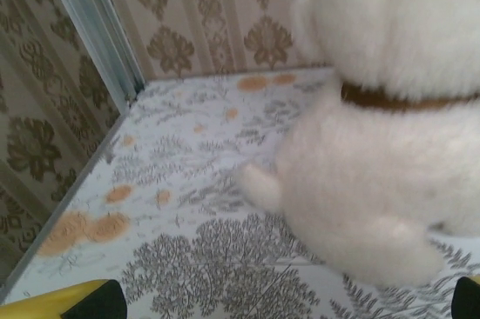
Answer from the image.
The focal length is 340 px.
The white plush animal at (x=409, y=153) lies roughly 0.102 m from the fingertips.
